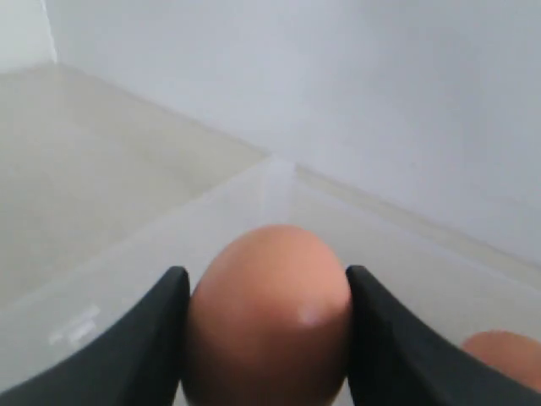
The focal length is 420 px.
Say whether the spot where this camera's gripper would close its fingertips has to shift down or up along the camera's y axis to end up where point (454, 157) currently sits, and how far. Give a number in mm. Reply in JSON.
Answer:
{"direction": "up", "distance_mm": 55}

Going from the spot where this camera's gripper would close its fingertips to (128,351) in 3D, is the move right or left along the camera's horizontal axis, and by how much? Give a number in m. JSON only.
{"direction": "left", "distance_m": 0.025}

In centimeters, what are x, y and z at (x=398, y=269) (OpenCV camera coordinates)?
(9.5, 6.1, 30.9)

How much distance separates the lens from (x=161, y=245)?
12.73 inches

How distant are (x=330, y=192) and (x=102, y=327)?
0.728 feet

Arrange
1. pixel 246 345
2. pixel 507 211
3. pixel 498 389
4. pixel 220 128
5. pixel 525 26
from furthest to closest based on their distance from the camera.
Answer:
1. pixel 220 128
2. pixel 507 211
3. pixel 525 26
4. pixel 246 345
5. pixel 498 389

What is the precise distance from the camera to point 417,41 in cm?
32.0

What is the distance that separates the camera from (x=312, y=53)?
388 mm

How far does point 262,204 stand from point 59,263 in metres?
0.166

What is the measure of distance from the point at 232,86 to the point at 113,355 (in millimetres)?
431

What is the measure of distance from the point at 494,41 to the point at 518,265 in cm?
16.4

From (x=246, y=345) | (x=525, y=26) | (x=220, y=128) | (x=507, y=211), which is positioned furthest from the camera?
(x=220, y=128)

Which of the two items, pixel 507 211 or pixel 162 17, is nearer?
pixel 507 211

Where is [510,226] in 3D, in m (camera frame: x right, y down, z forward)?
(0.189, 0.032, 0.331)

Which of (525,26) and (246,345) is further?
(525,26)

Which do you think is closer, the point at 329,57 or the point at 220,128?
the point at 329,57

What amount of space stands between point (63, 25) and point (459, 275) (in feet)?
2.273

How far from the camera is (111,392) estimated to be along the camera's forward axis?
0.063 metres

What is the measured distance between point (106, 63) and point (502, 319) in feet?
1.999

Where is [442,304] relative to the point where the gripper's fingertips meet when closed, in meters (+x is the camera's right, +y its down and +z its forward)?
(0.117, 0.048, 0.163)

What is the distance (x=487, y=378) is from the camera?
6.7cm

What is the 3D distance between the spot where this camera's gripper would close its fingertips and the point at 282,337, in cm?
3.1

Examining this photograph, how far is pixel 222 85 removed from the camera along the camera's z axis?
0.490 meters

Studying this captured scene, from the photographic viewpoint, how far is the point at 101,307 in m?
0.274

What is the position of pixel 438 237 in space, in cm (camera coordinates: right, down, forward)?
(13.7, 4.2, 34.0)

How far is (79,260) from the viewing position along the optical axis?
1.017 feet

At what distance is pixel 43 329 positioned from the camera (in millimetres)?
258
